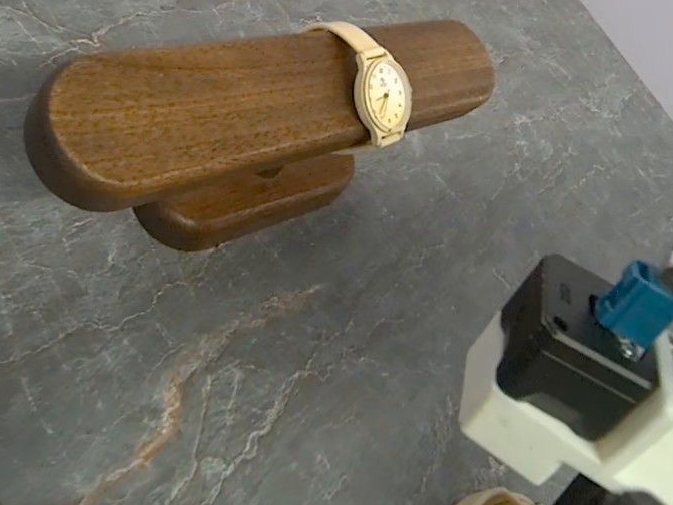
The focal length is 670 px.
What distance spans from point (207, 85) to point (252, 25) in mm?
188

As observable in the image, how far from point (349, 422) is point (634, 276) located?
176 mm

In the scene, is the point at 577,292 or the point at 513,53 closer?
the point at 577,292

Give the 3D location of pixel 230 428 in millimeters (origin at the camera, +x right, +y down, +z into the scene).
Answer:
(-43, 64, 280)

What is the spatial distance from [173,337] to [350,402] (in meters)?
0.09

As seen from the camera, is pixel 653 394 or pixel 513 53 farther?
pixel 513 53

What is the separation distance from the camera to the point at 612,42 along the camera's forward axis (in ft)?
2.35

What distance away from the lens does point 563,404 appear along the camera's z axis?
17.0cm

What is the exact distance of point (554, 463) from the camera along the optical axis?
17.9cm

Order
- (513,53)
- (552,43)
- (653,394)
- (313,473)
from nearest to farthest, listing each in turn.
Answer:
(653,394) → (313,473) → (513,53) → (552,43)

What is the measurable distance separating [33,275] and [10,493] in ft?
0.25

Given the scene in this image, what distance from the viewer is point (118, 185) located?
0.688ft

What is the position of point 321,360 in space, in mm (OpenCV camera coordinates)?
(-8, 44, 320)

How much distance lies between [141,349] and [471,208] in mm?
240

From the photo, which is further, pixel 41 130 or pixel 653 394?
pixel 41 130

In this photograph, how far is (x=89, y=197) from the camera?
0.691 feet

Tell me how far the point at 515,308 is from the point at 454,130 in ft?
1.02

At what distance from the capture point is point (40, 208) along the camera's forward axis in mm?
277

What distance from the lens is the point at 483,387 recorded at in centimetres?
17.7

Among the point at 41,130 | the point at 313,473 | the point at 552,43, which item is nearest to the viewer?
the point at 41,130

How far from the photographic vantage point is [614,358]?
163mm

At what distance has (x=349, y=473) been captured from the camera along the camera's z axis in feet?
0.99

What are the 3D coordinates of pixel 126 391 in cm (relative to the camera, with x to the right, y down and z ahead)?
(-8.1, 4.8, 26.4)
